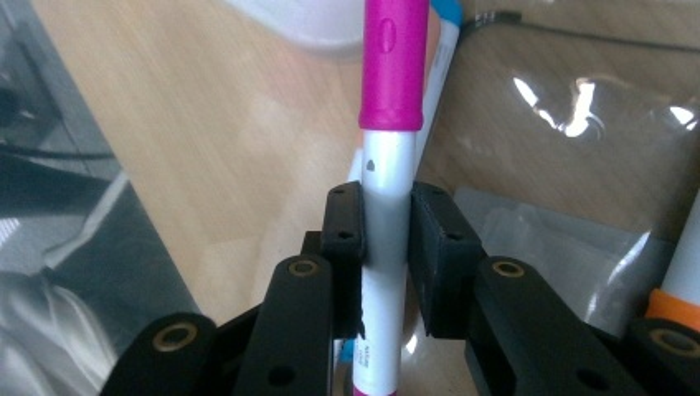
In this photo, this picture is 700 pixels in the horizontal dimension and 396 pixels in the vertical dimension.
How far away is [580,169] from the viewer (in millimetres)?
123

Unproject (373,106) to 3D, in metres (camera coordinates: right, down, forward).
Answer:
(0.006, -0.023, 0.092)

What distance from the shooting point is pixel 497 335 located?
6.0 cm

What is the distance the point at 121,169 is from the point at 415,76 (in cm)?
17.0

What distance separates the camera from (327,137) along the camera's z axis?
0.152 m

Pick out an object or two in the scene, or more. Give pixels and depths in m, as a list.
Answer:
- pink-capped marker (390, 149): 0.093 m
- orange-capped marker (679, 286): 0.101 m

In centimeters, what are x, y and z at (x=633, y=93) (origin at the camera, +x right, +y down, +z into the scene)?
(9.4, -3.4, 11.7)

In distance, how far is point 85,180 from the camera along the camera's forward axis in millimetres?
198

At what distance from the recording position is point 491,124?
0.431 feet

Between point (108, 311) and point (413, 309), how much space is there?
170mm

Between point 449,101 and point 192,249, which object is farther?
point 192,249

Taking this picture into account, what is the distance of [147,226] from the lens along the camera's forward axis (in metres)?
0.185

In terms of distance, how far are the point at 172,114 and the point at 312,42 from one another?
0.081 metres

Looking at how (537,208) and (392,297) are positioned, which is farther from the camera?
(537,208)

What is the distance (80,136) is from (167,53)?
74mm

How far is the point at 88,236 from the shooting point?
0.199 metres

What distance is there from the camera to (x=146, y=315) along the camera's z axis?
0.189 metres

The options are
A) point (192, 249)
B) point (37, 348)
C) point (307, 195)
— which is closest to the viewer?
point (307, 195)
